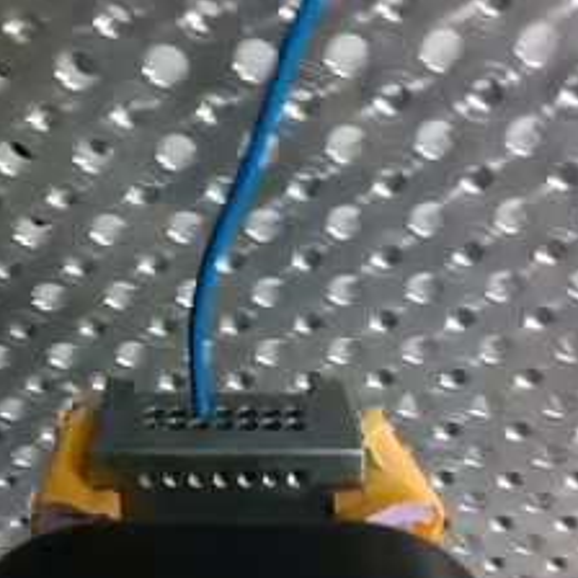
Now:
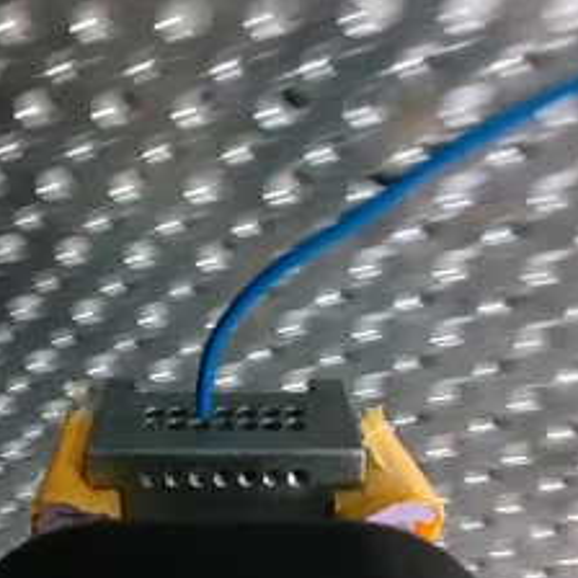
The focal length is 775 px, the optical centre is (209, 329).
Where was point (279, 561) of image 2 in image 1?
on the gripper
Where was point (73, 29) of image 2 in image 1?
out of view
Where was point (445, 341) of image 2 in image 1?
out of view
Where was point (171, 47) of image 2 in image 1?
out of view
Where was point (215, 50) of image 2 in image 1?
out of view
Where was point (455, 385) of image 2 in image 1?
out of view
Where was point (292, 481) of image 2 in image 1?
moved
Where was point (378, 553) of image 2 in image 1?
on the gripper
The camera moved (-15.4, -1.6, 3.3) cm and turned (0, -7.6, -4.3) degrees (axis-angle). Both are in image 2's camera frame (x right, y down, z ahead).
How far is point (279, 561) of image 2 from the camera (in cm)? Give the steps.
In image 1: it moves with the camera, so can't triangulate
Depth ≈ 8.0 cm
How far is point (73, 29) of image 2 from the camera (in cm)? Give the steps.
In image 1: out of view, so can't triangulate
Depth ≈ 17.8 cm
